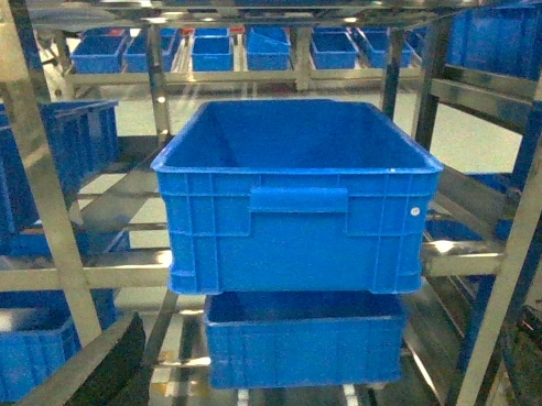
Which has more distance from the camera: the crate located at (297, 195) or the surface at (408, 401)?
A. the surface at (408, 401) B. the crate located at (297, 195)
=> A
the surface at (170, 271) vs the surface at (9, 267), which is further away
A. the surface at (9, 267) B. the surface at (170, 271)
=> A
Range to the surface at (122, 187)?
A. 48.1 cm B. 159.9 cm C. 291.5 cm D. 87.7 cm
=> D
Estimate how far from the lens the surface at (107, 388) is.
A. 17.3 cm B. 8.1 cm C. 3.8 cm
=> B
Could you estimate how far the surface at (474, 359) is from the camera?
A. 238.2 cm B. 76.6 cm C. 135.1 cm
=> B
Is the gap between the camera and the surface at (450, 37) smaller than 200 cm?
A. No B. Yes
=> B
